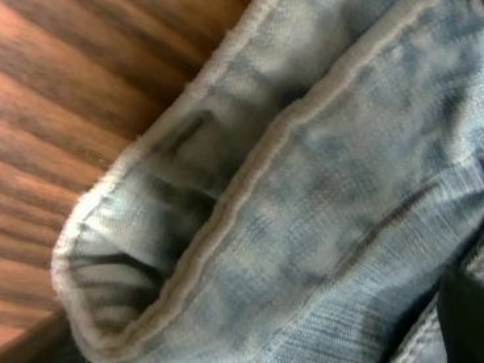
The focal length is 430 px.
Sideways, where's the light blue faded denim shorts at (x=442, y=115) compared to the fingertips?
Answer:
3 centimetres right
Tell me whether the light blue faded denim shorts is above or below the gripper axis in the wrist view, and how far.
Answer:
4 centimetres up
